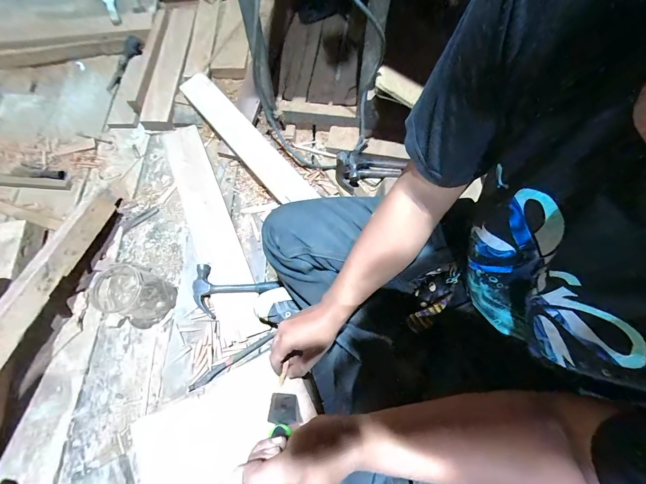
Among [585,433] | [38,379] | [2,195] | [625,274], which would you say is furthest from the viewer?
[2,195]

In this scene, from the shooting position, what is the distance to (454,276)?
401 millimetres

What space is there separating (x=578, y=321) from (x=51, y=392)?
3.173 ft

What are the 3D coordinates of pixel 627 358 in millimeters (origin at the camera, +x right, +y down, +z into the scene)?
(199, 77, 180)

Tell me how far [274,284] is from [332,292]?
282mm

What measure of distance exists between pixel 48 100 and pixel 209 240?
2.989 ft

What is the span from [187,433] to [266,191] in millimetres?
579

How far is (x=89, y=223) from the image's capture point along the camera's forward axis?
2.237 ft

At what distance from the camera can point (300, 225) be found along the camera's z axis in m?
0.457

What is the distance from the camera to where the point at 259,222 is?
76.3 cm

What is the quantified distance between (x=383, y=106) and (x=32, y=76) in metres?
1.288

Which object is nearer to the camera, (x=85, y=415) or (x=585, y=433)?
(x=585, y=433)

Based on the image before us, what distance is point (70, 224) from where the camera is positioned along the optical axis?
26.04 inches

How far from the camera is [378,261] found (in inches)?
15.97

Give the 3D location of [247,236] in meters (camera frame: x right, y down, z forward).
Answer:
(-0.206, -0.014, 0.748)

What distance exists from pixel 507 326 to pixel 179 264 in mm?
718

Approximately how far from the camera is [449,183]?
31.9 cm

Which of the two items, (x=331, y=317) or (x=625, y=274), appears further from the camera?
(x=331, y=317)

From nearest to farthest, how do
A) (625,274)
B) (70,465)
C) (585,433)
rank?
(625,274) < (585,433) < (70,465)

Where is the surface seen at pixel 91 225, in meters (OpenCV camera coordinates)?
(-0.580, -0.042, 0.687)

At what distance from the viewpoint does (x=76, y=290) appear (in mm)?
702

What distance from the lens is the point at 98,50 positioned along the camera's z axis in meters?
0.997

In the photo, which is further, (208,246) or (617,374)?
(208,246)
